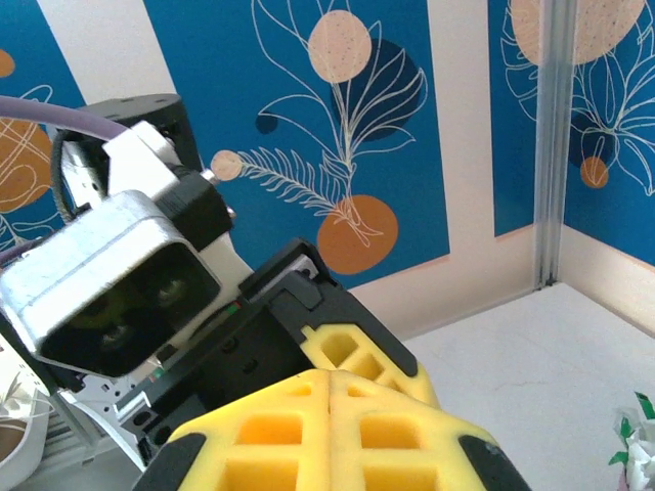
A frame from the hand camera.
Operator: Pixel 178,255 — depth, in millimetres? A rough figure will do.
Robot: About 102mm.
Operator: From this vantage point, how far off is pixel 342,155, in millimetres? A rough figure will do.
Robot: About 694mm.
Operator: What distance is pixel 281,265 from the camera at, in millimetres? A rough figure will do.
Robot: About 163mm.
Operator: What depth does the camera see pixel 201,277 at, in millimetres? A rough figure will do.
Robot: About 115mm.
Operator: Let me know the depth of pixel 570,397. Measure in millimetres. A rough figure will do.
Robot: About 640mm.
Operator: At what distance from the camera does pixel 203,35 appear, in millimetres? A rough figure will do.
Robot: About 567mm.
